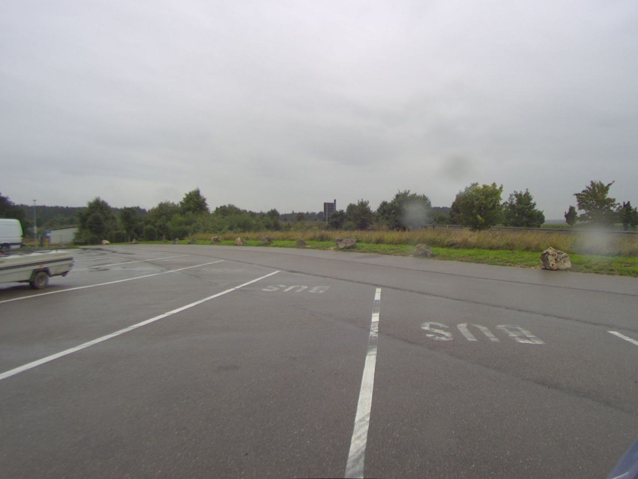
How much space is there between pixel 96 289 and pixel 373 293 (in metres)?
6.27

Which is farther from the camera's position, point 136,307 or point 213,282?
point 213,282

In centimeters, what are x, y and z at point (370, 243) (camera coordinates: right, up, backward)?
(298, -23, -2260)

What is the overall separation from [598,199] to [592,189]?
7.04 feet

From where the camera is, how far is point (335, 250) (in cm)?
2152

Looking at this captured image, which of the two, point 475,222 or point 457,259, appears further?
point 475,222

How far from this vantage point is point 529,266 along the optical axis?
1315cm

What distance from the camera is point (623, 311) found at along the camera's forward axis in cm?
674

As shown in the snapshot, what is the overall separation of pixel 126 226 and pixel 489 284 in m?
62.1

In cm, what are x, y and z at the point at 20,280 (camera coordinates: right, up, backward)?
(-669, -89, -924)

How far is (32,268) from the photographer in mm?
9215

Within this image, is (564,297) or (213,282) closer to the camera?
(564,297)

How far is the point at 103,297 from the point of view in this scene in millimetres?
8243

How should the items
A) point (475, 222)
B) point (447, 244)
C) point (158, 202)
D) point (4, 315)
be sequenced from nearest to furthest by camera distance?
point (4, 315) → point (447, 244) → point (475, 222) → point (158, 202)

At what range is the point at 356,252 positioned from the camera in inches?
779

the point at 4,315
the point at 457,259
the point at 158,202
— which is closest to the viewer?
the point at 4,315

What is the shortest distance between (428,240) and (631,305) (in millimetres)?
13846

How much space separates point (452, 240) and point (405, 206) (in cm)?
4563

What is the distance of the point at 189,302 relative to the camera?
7.88m

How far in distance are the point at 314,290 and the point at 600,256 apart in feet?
34.6

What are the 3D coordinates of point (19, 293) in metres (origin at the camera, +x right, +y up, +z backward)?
(-6.28, -1.08, -8.65)

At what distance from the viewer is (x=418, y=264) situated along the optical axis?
1430 cm

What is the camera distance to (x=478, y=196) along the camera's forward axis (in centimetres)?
4355
